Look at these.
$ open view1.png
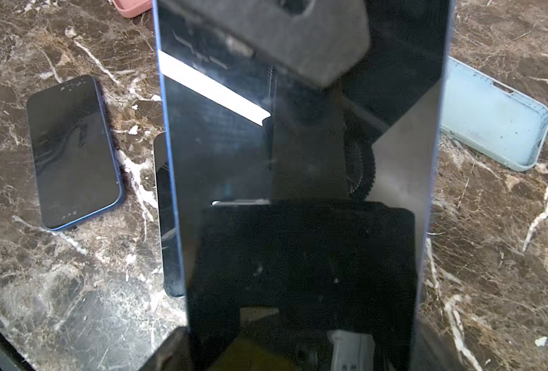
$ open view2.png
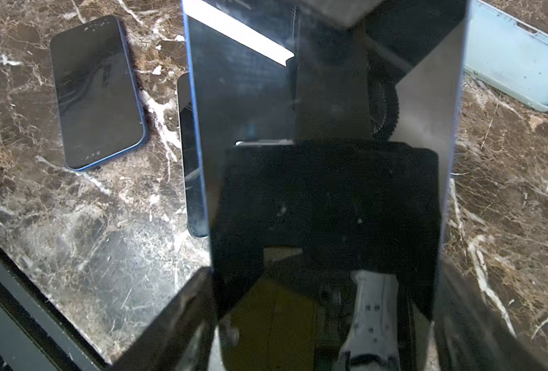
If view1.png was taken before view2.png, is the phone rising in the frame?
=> yes
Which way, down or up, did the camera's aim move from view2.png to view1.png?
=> up
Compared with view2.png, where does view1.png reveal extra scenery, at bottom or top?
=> top
